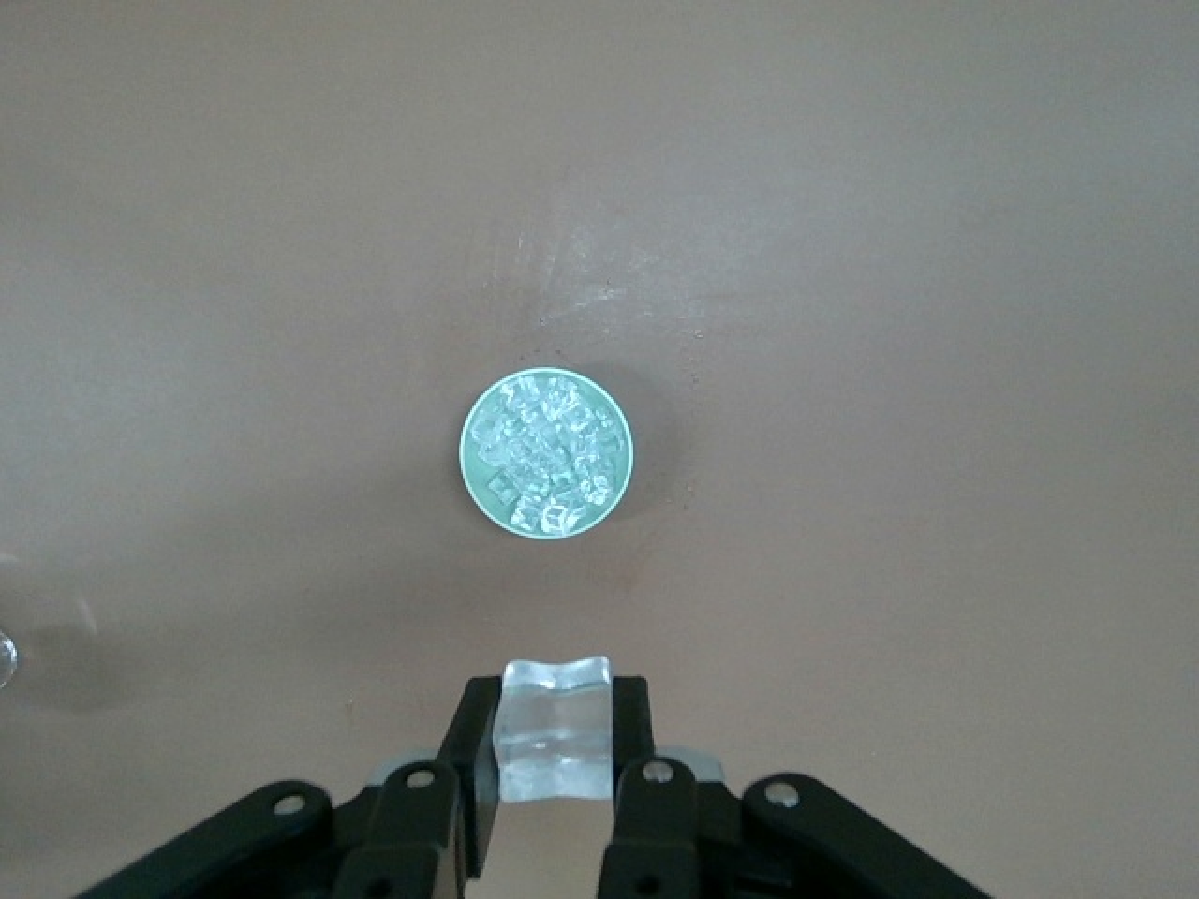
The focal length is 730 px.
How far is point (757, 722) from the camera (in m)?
0.653
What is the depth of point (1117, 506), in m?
0.622
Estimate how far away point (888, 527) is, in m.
0.625
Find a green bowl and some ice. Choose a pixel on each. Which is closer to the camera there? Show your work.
Green bowl: at (476, 472), depth ~ 57.0 cm
Ice: at (551, 731), depth ~ 14.1 cm
Depths: 14.1 < 57.0
Answer: ice
